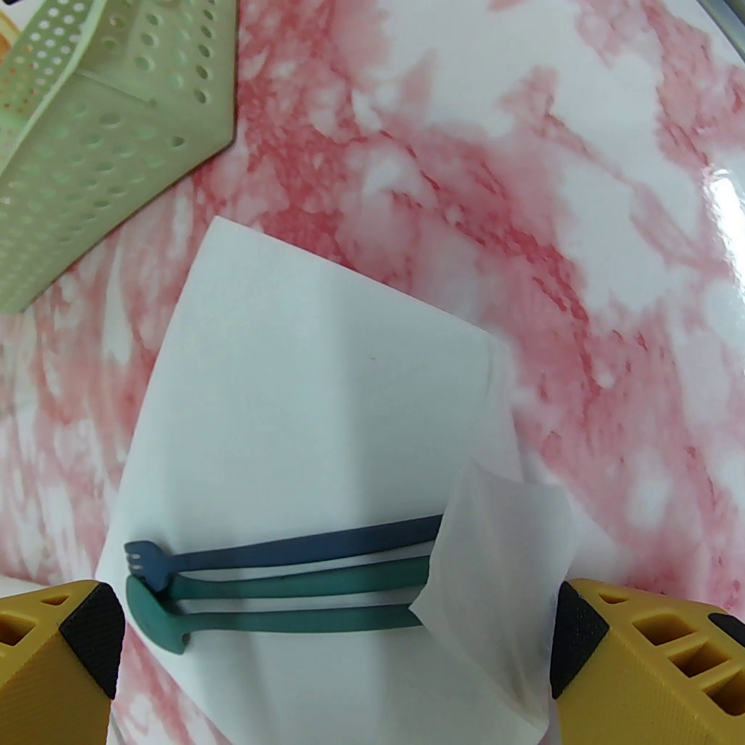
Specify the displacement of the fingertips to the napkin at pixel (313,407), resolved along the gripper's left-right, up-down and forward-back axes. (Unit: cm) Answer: Head 0.3 cm right, 0.4 cm up and 7.0 cm forward.
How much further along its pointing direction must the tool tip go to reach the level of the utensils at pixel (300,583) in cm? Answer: About 4.0 cm, forward only.
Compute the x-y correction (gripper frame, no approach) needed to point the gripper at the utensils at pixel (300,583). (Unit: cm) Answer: In the end effector's frame, pointing the fingers straight at the utensils at pixel (300,583) calls for a shift of 0.3 cm left and 4.4 cm down.
